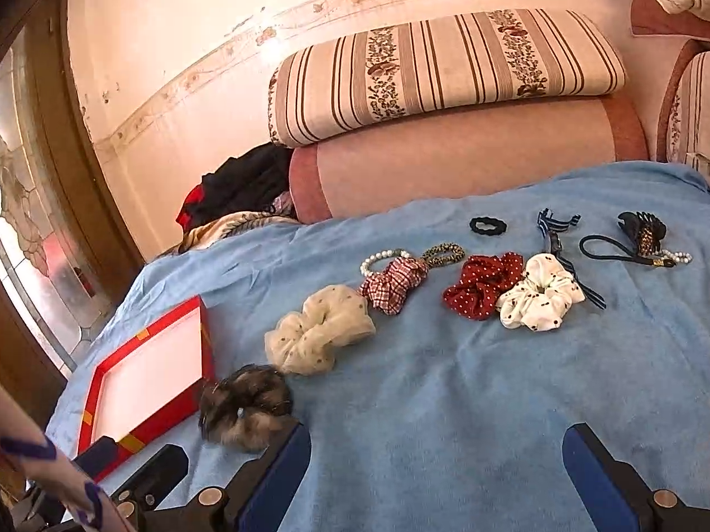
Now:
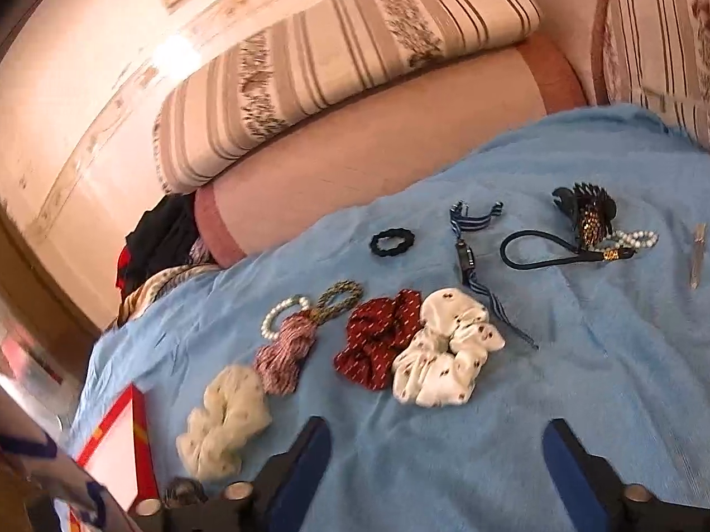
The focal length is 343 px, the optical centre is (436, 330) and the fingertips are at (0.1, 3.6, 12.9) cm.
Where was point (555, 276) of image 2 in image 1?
[619, 267]
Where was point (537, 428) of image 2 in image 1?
[606, 357]
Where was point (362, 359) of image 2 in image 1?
[472, 292]
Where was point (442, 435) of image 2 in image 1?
[536, 352]
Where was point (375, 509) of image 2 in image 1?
[476, 399]
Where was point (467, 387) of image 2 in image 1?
[559, 317]
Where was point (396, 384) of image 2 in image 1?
[503, 310]
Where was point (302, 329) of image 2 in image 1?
[419, 265]
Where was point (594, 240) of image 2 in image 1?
[647, 251]
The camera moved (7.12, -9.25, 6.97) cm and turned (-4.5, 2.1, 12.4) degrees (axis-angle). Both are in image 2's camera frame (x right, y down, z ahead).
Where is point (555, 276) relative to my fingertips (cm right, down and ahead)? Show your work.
Match in image 1: (619, 267)
Lens distortion: too large to triangulate
Depth by eye: about 26.9 cm
Right of the camera: about 9.8 cm
Down from the camera: about -4.5 cm
Offset = (right, down, depth) - fingertips = (9.8, -4.5, 26.9) - (0.1, 3.6, 12.9) = (9.7, -8.1, 14.0) cm
Would closing now pinch that exact spot? no
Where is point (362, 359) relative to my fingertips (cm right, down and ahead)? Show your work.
Match in image 1: (472, 292)
Lens distortion: small
With the camera's turn undone = (472, 292) rotated by (4.5, -2.1, -12.4) degrees = (448, 259)
Disparity in y = 259 - 359 = -100 px
Pixels from centre = 259 - 330 = -71 px
Depth = (focal length * move down - pixels from centre * move ahead) / disparity = (343 * (-9.25) - (-71) * 6.97) / (-100) = (-3172.75 - (-494.87)) / (-100) = -2677.88 / (-100) = 26.8 cm
Right of the camera = (x - centre x) * depth / focal length = (362 - 436) * 26.8 / 343 = -5.8 cm
Down from the camera = (y - centre y) * depth / focal length = (359 - 330) * 26.8 / 343 = 2.3 cm
Offset = (right, down, depth) - fingertips = (-5.8, 2.3, 26.8) - (0.1, 3.6, 12.9) = (-5.9, -1.3, 13.9) cm
Would closing now pinch that exact spot? no
